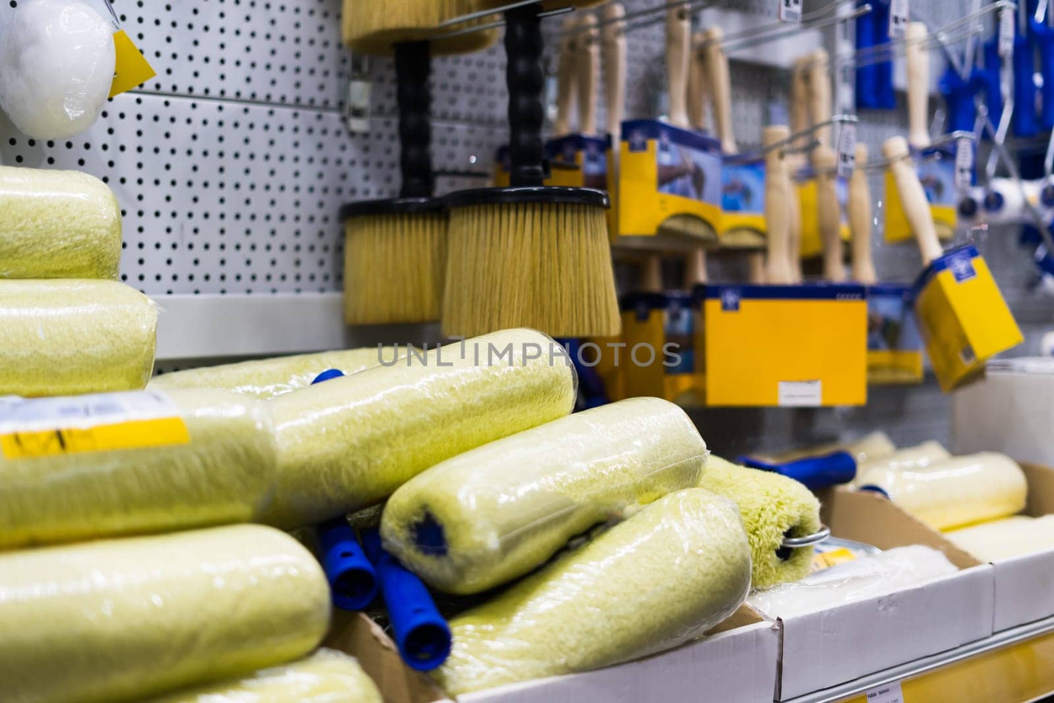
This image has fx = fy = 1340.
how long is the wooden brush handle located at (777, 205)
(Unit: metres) 0.158 metres
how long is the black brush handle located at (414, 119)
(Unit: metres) 0.137 metres
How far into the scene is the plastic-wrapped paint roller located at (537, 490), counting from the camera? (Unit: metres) 0.826 metres
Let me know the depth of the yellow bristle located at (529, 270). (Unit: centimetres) 107.7 centimetres
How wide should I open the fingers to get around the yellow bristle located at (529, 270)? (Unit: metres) 0.135 metres
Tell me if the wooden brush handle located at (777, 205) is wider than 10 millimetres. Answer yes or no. yes
